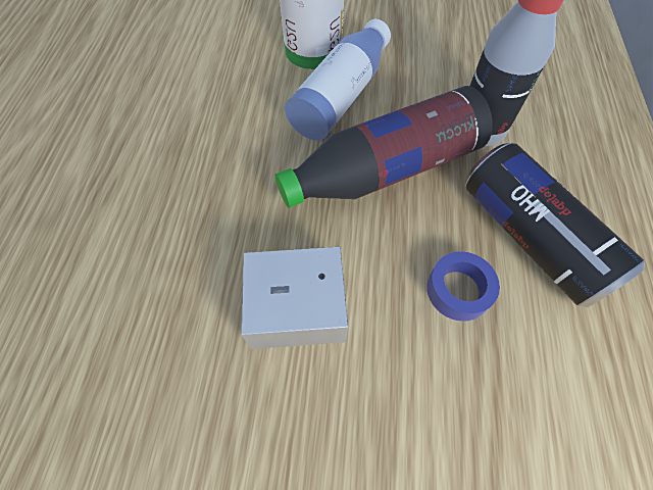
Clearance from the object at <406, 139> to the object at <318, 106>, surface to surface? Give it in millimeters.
19
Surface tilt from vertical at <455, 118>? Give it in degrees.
63
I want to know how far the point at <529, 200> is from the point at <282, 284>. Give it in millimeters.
193
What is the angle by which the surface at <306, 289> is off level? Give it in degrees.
0
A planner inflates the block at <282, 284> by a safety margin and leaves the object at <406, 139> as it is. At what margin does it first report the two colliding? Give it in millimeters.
46
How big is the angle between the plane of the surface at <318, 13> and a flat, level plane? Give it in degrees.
90
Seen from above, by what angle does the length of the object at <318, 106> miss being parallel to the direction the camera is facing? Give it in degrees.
31
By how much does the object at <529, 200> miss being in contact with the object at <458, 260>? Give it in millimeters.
32
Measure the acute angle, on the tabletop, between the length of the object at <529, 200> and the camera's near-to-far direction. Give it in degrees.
31
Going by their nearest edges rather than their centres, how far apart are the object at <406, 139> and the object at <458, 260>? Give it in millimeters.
76
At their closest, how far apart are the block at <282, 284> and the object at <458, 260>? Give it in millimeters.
68
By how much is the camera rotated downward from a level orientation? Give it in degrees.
62
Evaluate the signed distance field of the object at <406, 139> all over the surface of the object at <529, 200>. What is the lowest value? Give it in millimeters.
18
